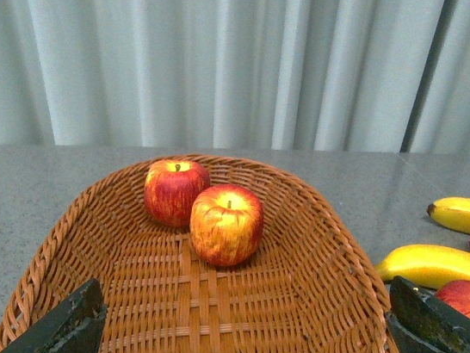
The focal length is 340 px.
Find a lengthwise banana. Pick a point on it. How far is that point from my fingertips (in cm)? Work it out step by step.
Where the fingertips would meet: pixel (239, 282), depth ≈ 10.2 cm
Lengthwise banana: pixel (459, 213), depth ≈ 39.5 cm
Forward = object depth - fingertip depth = 39.5 - 10.2 = 29.3 cm
Right of the fingertips ≈ 28.2 cm
Down from the fingertips ≈ -1.7 cm
Straight-line distance = sqrt(forward^2 + right^2 + down^2) = sqrt(29.3^2 + 28.2^2 + (-1.7)^2) = 40.7 cm
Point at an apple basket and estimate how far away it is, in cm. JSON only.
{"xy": [281, 330], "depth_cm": 26.0}
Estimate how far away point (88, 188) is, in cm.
34.5
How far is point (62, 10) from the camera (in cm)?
53.4
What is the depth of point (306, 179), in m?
0.534
